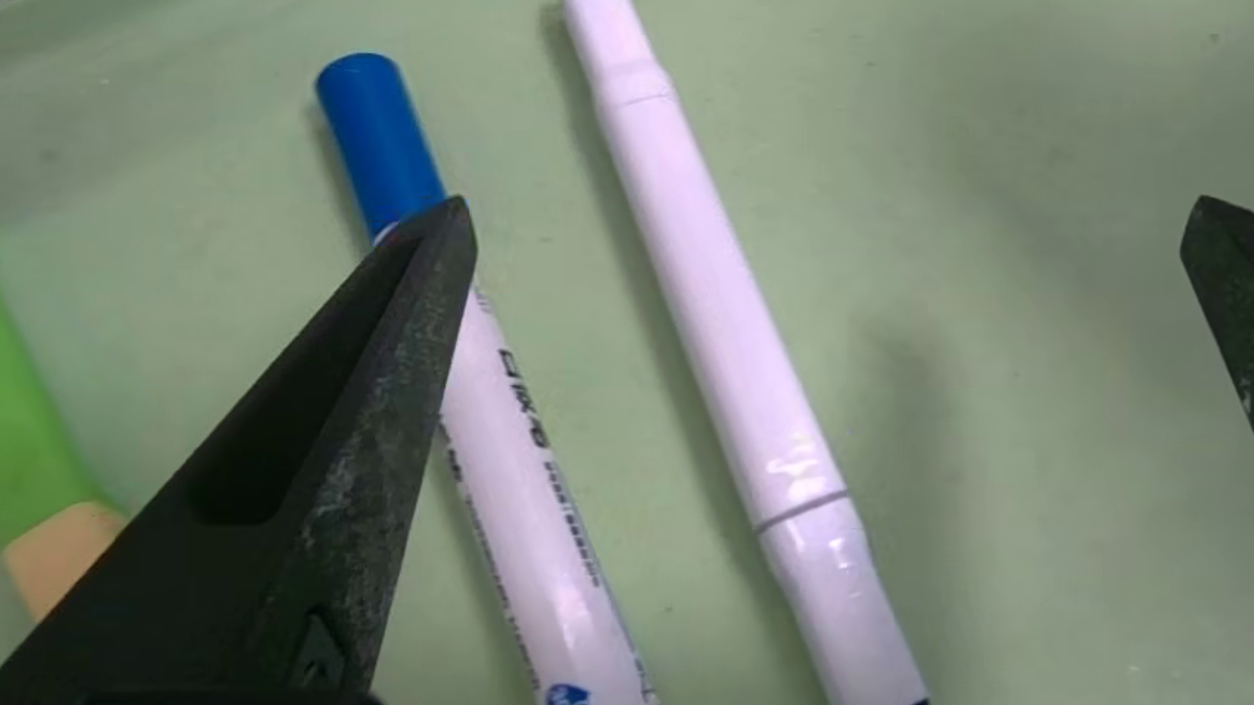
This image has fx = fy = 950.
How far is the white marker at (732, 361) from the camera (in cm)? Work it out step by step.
True span: about 1.6 cm
Opposite edges: (695, 377), (782, 340)
Span in pixels = sqrt((782 - 695)^2 + (377 - 340)^2) = 95 px
Distance = focal length * true span / span in pixels = 950 * 1.6 / 95 = 16.0 cm
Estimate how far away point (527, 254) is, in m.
0.185
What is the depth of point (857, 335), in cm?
18.0
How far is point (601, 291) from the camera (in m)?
0.182
